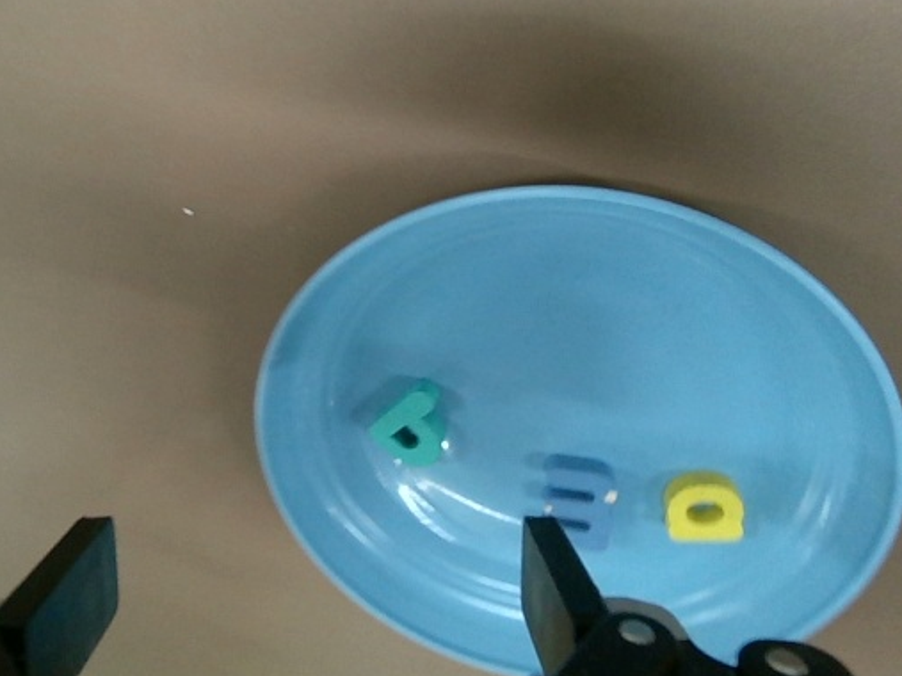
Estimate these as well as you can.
how much do we shift the wrist sideways to center the fingers on the blue plate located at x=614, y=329
Use cm. Format: JSON Count right as positive. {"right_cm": 8.8}
Teleop check: in the wrist view, should I jog up or down to line up with the blue plate, and how far? Use cm. Format: JSON Positive means down. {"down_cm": -3.9}
Tool tip moves 8 cm along its heading. Still short of the blue plate afterwards? Format: JSON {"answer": false}
